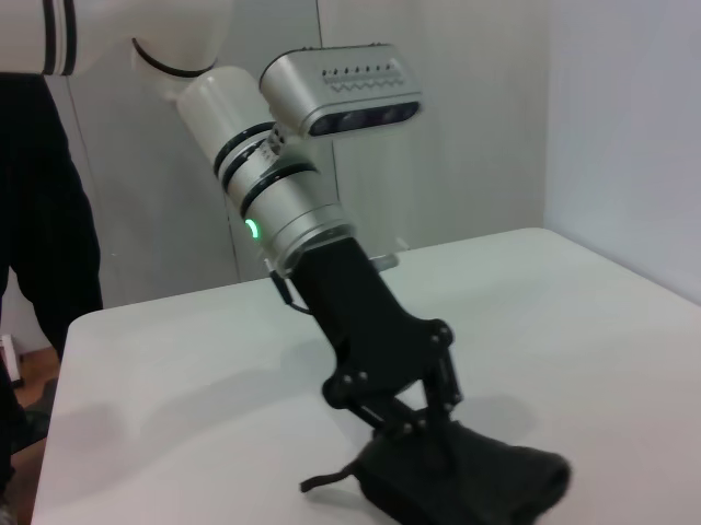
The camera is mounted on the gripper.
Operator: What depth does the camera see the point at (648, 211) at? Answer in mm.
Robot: 686 millimetres
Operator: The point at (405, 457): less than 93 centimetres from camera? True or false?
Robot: True
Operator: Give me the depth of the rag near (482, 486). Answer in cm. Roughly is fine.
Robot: 36 centimetres
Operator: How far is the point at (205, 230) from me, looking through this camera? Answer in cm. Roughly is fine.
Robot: 198 centimetres
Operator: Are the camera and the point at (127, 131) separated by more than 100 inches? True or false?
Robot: False
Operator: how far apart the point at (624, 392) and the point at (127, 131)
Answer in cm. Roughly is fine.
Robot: 161 centimetres
